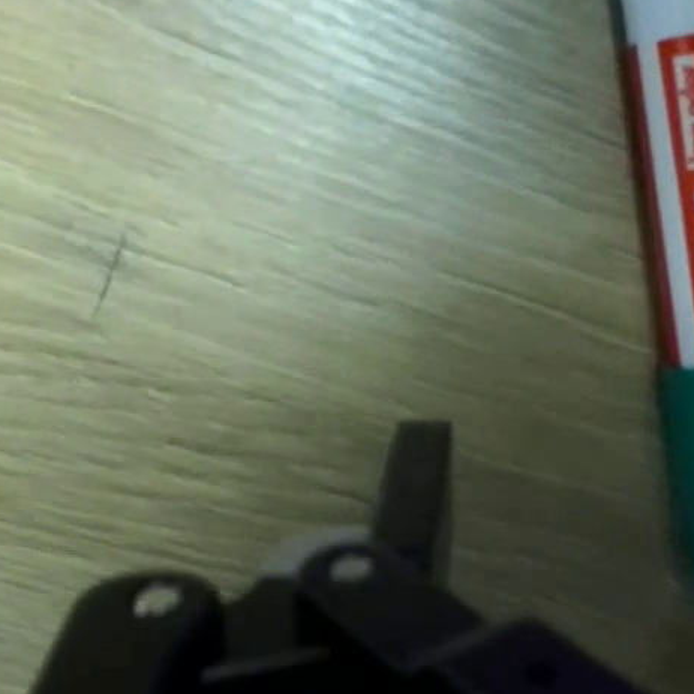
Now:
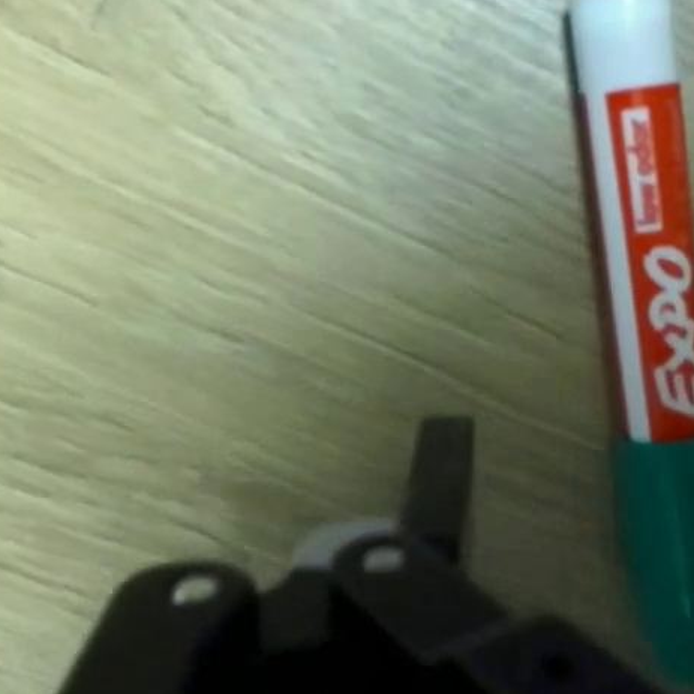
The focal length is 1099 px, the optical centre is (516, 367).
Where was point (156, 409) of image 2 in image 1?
[303, 381]
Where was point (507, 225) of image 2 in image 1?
[620, 171]
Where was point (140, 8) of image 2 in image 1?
out of view
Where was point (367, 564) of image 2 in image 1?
on the gripper
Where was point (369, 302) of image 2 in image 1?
[498, 255]
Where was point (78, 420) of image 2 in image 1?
[228, 399]
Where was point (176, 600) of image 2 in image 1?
on the gripper
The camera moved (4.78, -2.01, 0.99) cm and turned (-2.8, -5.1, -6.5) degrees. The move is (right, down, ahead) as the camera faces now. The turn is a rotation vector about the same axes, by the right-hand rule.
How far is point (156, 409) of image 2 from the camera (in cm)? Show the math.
Match in image 1: (303, 381)
Lens distortion: small
Without the rotation = (303, 381) rotated by (2.8, 5.1, 6.5) degrees = (405, 309)
Parallax in x = 405 - 156 = 249 px
Pixels from centre = 405 - 516 = -111 px
Depth = (focal length * move right - pixels from centre * move ahead) / parallax = (1099 * 4.78 - (-111) * 0.99) / 249 = (5253.22 - (-109.89)) / 249 = 5363.11 / 249 = 21.5 cm
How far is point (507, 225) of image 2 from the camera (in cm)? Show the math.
Match in image 1: (620, 171)
Lens distortion: small
Without the rotation = (620, 171) rotated by (2.8, 5.1, 6.5) degrees = (746, 131)
Parallax in x = 746 - 507 = 239 px
Pixels from centre = 746 - 516 = 230 px
Depth = (focal length * move right - pixels from centre * move ahead) / parallax = (1099 * 4.78 - 230 * 0.99) / 239 = (5253.22 - 227.7) / 239 = 5025.52 / 239 = 21.0 cm
